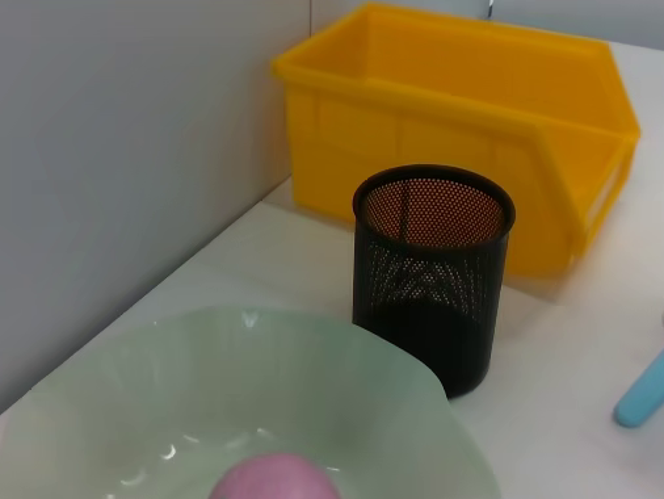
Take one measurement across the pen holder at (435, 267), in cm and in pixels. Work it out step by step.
Physical span ~ 7.5 cm
Edge pixels: (355, 265), (498, 291)
Span in pixels = sqrt((498 - 355)**2 + (291 - 265)**2) = 145 px
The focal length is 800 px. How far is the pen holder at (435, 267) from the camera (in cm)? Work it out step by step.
Depth = focal length * physical span / span in pixels = 800 * 7.5 / 145 = 41.4 cm
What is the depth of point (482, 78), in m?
0.599
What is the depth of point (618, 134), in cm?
56.3
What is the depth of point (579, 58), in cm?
55.5
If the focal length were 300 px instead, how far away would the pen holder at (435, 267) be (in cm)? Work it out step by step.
Depth = focal length * physical span / span in pixels = 300 * 7.5 / 145 = 15.5 cm
